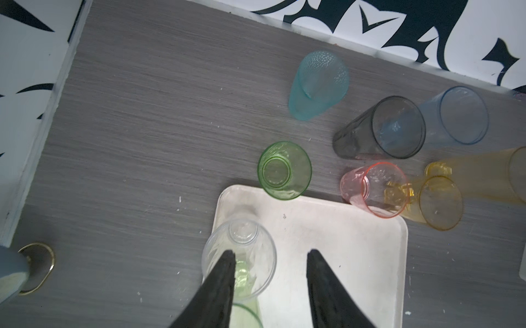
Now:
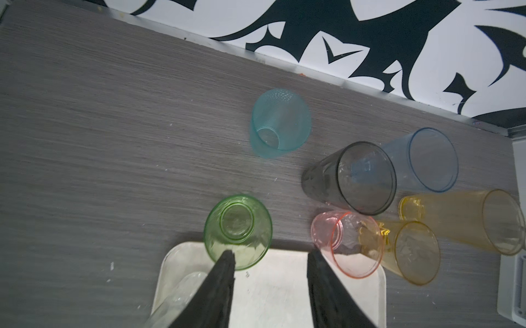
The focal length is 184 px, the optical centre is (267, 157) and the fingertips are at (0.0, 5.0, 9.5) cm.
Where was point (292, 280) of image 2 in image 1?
[322, 225]
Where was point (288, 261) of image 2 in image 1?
[319, 209]
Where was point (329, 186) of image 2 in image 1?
[362, 137]
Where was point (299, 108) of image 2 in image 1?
[338, 68]
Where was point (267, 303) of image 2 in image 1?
[301, 241]
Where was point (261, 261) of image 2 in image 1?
[296, 206]
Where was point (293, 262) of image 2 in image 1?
[323, 210]
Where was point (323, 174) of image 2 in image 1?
[357, 128]
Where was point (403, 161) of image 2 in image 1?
[433, 117]
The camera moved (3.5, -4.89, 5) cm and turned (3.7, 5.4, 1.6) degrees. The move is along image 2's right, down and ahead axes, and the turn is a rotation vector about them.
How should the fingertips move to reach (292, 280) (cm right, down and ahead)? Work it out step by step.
In image 1: (322, 225)
Lens distortion: small
Without the rotation = (322, 225) rotated by (-3.7, -5.4, -1.6) degrees = (307, 236)
Shift in y = 236 - 280 = -44 px
Pixels from centre = 236 - 157 = 79 px
Depth = (focal length · move down - pixels from centre · move ahead) / shift = (184 · (-4.89) - 79 · 5) / (-44) = (-899.76 - 395) / (-44) = -1294.76 / (-44) = 29.4 cm
Right of the camera ≈ 4.0 cm
Down from the camera ≈ 18.4 cm
Offset = (right, down, depth) - fingertips = (4.0, 18.4, 29.4) - (0.0, 5.0, 9.5) = (4.0, 13.4, 19.9) cm
Would closing now pinch that exact spot? no
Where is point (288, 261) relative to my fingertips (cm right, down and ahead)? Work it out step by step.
In image 1: (319, 209)
Lens distortion: small
Without the rotation = (319, 209) rotated by (-3.7, -5.4, -1.6) degrees = (303, 220)
Shift in y = 220 - 261 = -41 px
Pixels from centre = 220 - 157 = 63 px
Depth = (focal length · move down - pixels from centre · move ahead) / shift = (184 · (-4.89) - 63 · 5) / (-41) = (-899.76 - 315) / (-41) = -1214.76 / (-41) = 29.6 cm
Right of the camera ≈ 3.4 cm
Down from the camera ≈ 15.7 cm
Offset = (right, down, depth) - fingertips = (3.4, 15.7, 29.6) - (0.0, 5.0, 9.5) = (3.4, 10.7, 20.1) cm
Would closing now pinch that exact spot? no
